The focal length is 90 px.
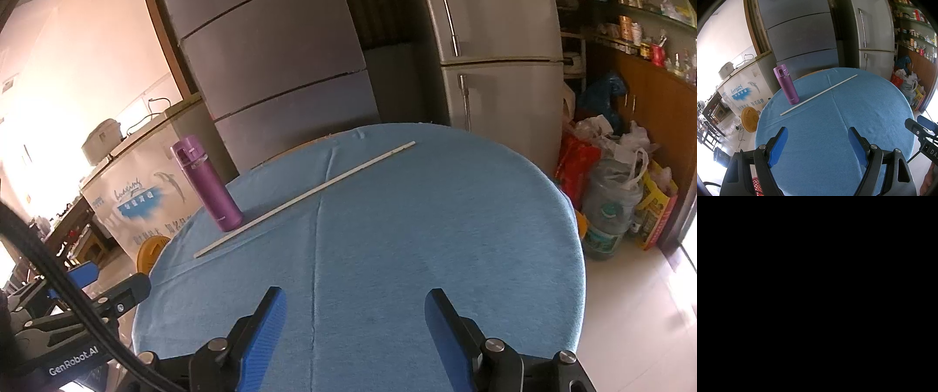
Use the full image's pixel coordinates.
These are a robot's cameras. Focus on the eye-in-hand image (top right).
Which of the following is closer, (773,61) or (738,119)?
(773,61)

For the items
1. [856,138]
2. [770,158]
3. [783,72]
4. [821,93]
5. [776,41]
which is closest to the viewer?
[770,158]

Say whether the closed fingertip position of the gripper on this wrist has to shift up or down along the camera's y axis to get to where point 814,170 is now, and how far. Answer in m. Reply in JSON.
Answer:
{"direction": "down", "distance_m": 0.182}

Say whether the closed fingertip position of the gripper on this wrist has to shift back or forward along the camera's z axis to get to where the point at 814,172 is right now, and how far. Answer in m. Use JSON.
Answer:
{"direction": "forward", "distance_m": 0.109}

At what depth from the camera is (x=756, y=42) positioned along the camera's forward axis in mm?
1051

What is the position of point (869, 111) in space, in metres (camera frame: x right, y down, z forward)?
(0.235, 0.034, 0.374)

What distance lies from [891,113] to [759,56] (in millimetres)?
1242

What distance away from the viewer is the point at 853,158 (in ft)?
0.814

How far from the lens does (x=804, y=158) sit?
282 mm

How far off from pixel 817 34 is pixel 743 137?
1787 mm

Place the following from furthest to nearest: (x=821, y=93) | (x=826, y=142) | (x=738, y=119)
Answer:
(x=738, y=119), (x=821, y=93), (x=826, y=142)

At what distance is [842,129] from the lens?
340 millimetres

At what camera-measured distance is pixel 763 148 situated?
0.223ft

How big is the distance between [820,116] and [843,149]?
178mm

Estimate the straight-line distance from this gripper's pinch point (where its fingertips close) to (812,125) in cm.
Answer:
25.9

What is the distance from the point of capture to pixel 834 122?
371 mm

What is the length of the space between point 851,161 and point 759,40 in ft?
6.261

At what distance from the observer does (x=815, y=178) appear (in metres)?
0.223

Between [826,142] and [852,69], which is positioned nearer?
[826,142]

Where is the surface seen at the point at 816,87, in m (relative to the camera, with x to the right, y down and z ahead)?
(-0.008, -0.104, 0.590)

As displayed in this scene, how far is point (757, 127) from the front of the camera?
41.5 cm

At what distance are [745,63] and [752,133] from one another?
1.053m

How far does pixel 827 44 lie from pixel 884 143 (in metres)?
0.805

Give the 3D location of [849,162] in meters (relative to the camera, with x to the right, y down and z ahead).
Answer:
(0.103, 0.190, 0.243)

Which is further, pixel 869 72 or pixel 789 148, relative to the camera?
pixel 869 72

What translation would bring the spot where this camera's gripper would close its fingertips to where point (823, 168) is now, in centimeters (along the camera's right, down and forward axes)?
(1.8, 17.6, 11.5)

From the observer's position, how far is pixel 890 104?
368 millimetres
